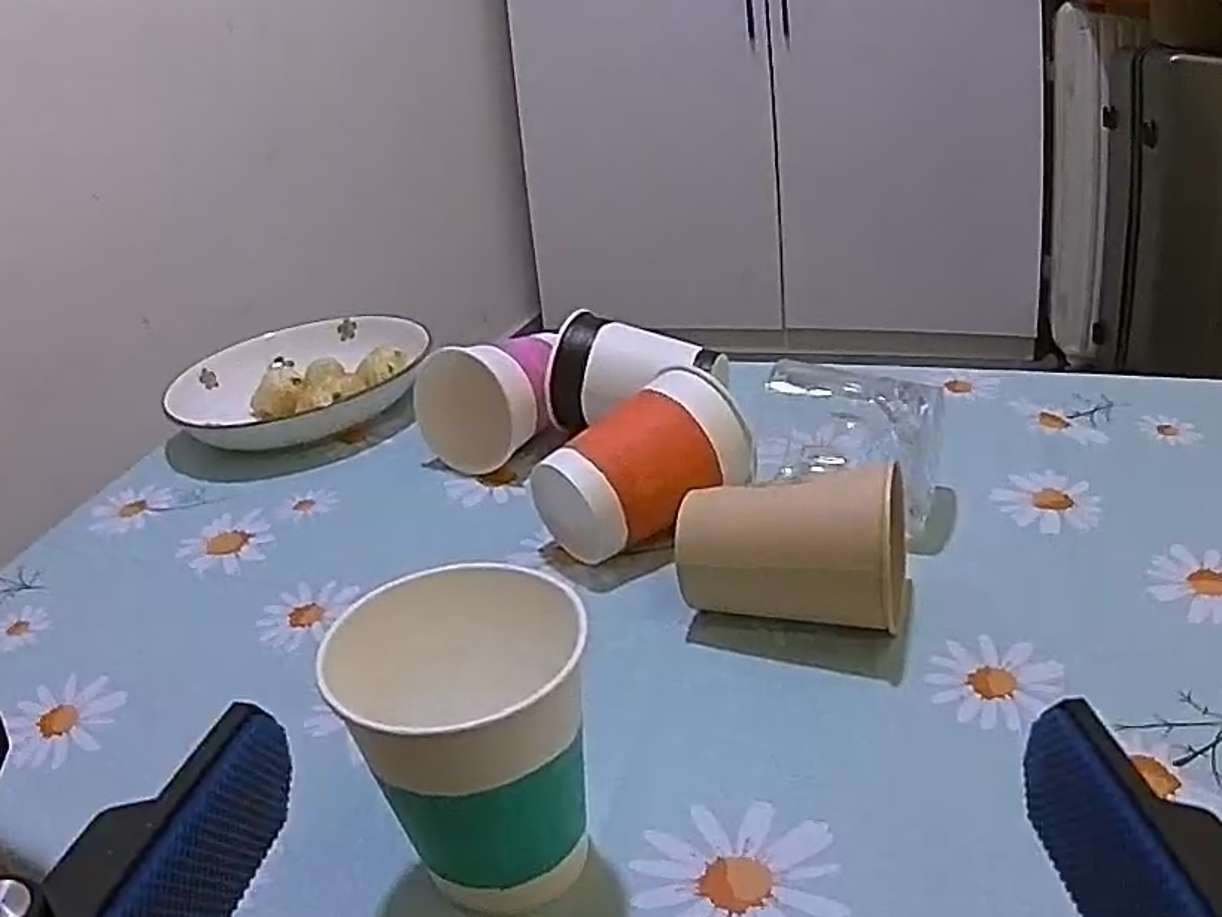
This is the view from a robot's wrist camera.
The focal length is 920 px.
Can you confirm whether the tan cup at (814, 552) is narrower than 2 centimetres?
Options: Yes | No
No
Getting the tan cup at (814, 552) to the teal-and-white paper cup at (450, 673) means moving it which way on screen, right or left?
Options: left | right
left
